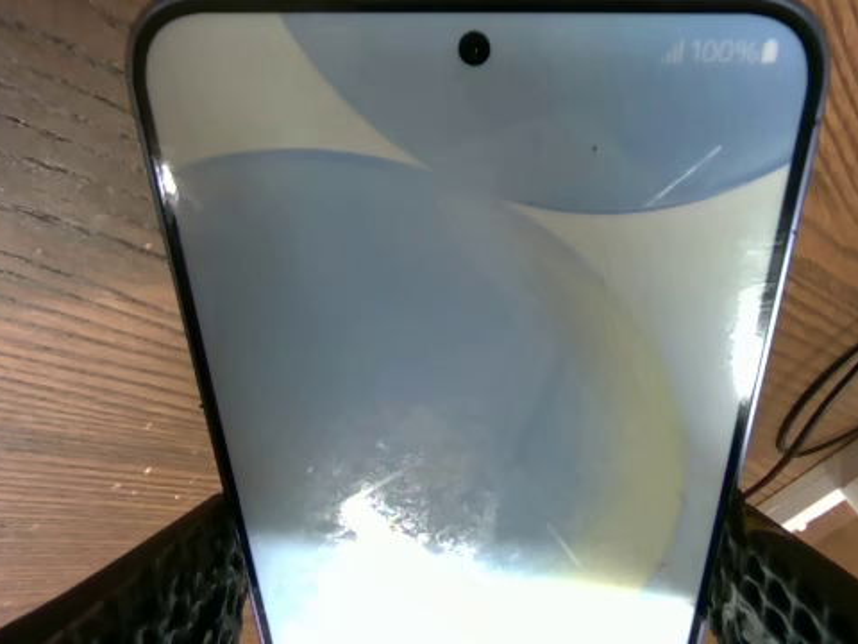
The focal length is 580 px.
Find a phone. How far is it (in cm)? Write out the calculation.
Position in the image: (479, 186)
Opposite edges: (185, 321), (773, 321)
Span in pixels = 773 - 185 = 588 px
Physical span ≈ 7.2 cm
Depth = focal length * physical span / span in pixels = 580 * 7.2 / 588 = 7.1 cm
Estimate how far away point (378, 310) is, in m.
0.07
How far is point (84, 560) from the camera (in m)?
0.20
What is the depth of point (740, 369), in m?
0.07
